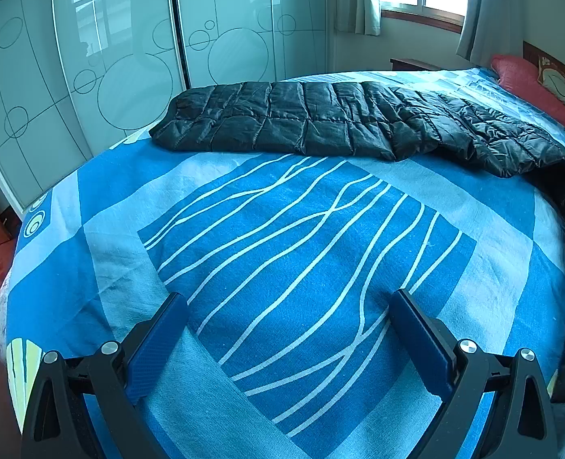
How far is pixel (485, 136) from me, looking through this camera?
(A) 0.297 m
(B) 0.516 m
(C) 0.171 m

(C)

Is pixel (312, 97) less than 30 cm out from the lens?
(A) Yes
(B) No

(A)

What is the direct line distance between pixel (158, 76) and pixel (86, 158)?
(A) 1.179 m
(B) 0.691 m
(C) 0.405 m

(B)

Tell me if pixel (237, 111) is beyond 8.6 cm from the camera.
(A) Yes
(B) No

(A)

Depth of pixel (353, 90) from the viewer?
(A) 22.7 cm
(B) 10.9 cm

(A)

